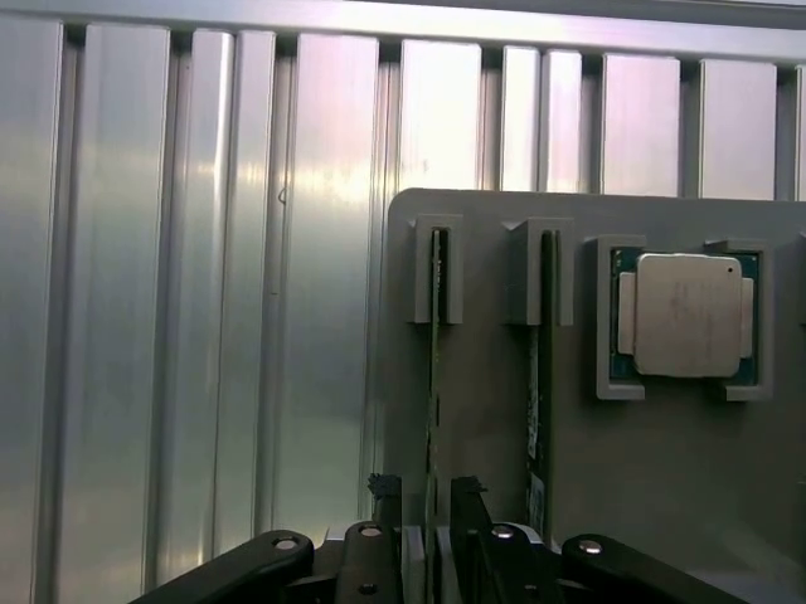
To grasp the square silver processor at (686, 336), the gripper must open about 39 millimeters.
The square silver processor at (686, 336) lies at roughly 171 millimeters from the camera.
